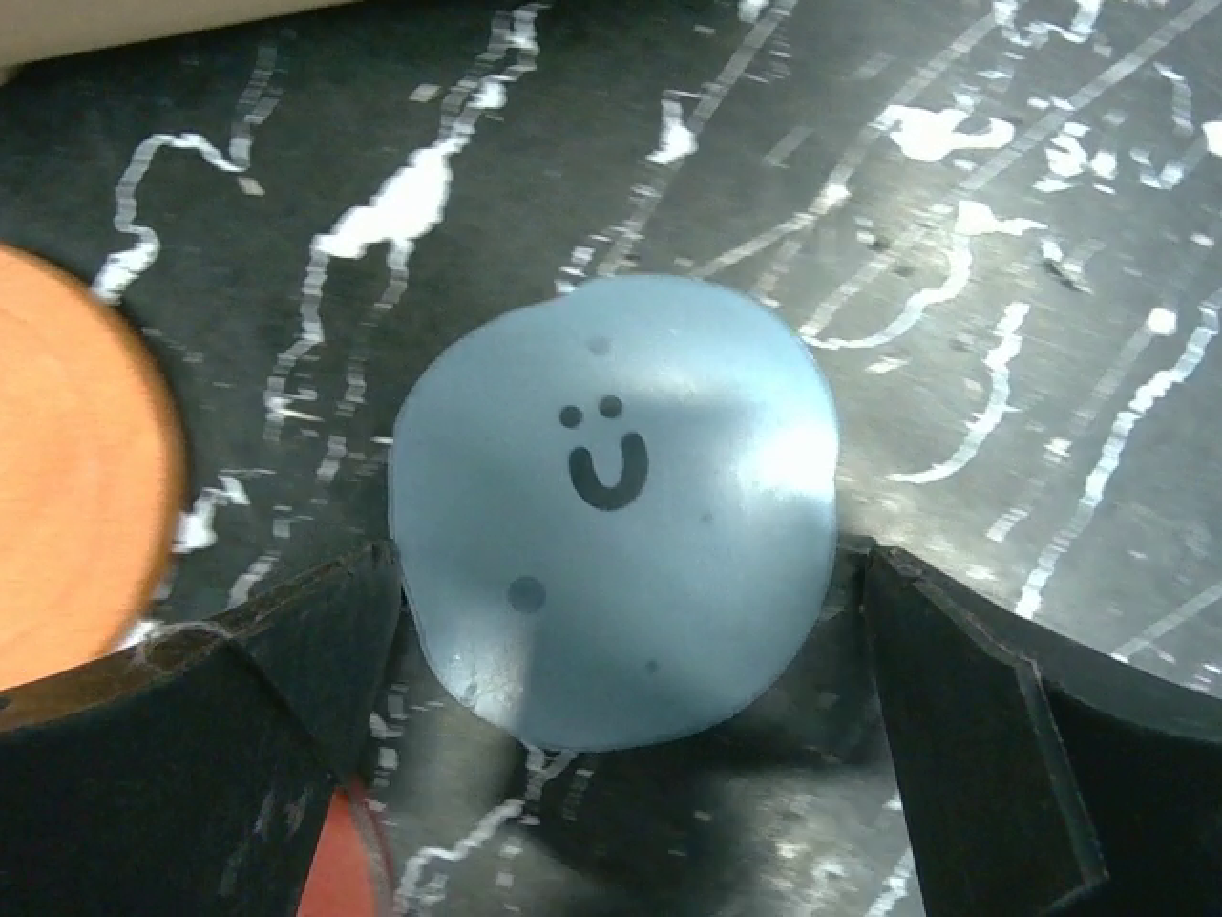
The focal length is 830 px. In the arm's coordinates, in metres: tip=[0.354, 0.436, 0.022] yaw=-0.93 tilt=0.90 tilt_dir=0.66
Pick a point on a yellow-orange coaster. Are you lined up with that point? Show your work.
Yellow-orange coaster: at (18, 425)
Spot straight below the gripper: (626, 564)
Offset right in the image ≈ -0.109 m
Offset up in the image ≈ 0.026 m
Image right, in the arm's axes = (cos(yaw), sin(yaw)) = (cos(-0.93), sin(-0.93)) = (0.598, -0.802)
Image up, in the arm's axes = (-sin(yaw), cos(yaw)) = (0.802, 0.598)
Move = offset right * image right + offset up * image up = -0.109 * (0.598, -0.802) + 0.026 * (0.802, 0.598) = (-0.044, 0.103) m
New position = tip + move = (0.354, 0.436) + (-0.044, 0.103) = (0.310, 0.539) m
Distance to move = sqrt((-0.044)^2 + 0.103^2) = 0.112 m
Lined up (within 0.02 m)? 0.112 >= 0.02, so no
